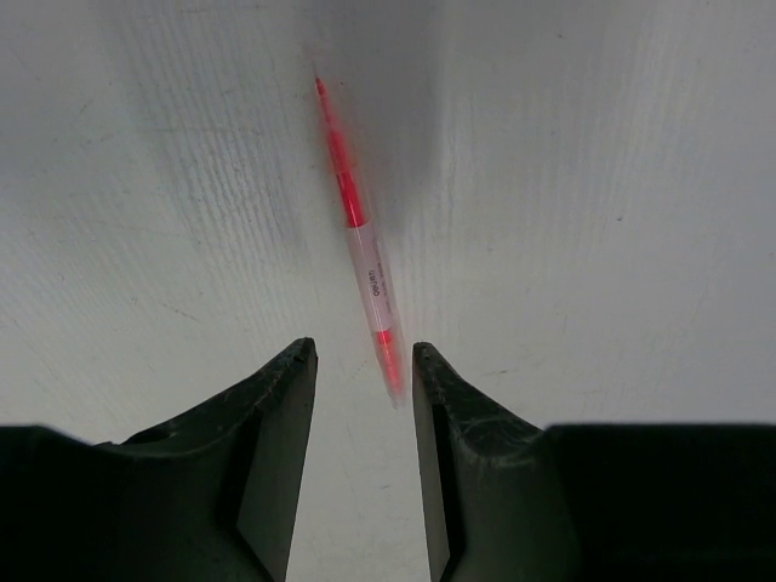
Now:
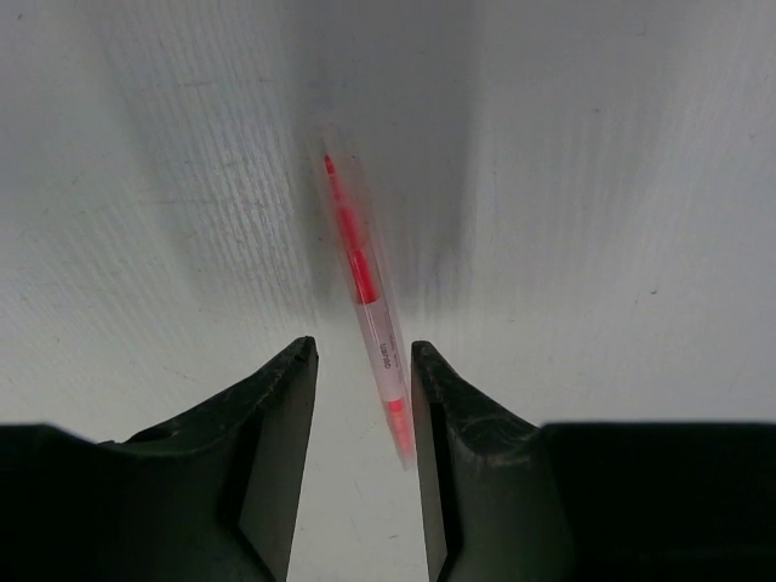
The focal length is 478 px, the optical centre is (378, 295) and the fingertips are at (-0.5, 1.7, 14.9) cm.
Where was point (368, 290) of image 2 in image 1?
[357, 215]
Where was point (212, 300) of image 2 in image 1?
[211, 231]
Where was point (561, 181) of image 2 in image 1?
[530, 106]
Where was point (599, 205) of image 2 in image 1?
[566, 130]
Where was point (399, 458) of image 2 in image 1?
[389, 396]
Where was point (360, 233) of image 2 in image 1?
[349, 157]
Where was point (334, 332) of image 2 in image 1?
[325, 263]
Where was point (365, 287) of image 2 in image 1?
[354, 213]
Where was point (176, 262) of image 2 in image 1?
[177, 192]
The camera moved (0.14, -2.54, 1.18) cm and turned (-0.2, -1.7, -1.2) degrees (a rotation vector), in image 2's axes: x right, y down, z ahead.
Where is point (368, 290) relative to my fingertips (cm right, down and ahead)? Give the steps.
In image 1: (357, 215)
Lens distortion: small
With the camera's turn undone = (357, 215) rotated by (0.2, 1.7, 1.2) degrees = (373, 213)
Parallax in y = 213 - 290 = -77 px
Pixels from centre = 213 - 295 = -82 px
Depth = (focal length * move down - pixels from centre * move ahead) / parallax = (478 * (-2.54) - (-82) * 1.18) / (-77) = (-1214.12 - (-96.76)) / (-77) = -1117.36 / (-77) = 14.5 cm
Right of the camera = (x - centre x) * depth / focal length = (368 - 378) * 14.5 / 478 = -0.3 cm
Down from the camera = (y - centre y) * depth / focal length = (290 - 295) * 14.5 / 478 = -0.2 cm
From the fingertips = (right, down, depth) - fingertips = (-0.3, -0.2, 14.5) - (-0.5, 1.7, 14.9) = (0.2, -1.9, -0.4) cm
If I closed now, would that point be between the fingertips? maybe
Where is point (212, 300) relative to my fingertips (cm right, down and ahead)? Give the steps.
In image 1: (211, 231)
Lens distortion: small
With the camera's turn undone = (211, 231) rotated by (0.2, 1.7, 1.2) degrees = (228, 227)
Parallax in y = 227 - 300 = -73 px
Pixels from centre = 227 - 295 = -68 px
Depth = (focal length * move down - pixels from centre * move ahead) / parallax = (478 * (-2.54) - (-68) * 1.18) / (-73) = (-1214.12 - (-80.24)) / (-73) = -1133.88 / (-73) = 15.5 cm
Right of the camera = (x - centre x) * depth / focal length = (212 - 378) * 15.5 / 478 = -5.4 cm
Down from the camera = (y - centre y) * depth / focal length = (300 - 295) * 15.5 / 478 = 0.2 cm
From the fingertips = (right, down, depth) - fingertips = (-5.4, 0.2, 15.5) - (-0.5, 1.7, 14.9) = (-4.9, -1.5, 0.6) cm
If I closed now, would that point be between the fingertips? maybe
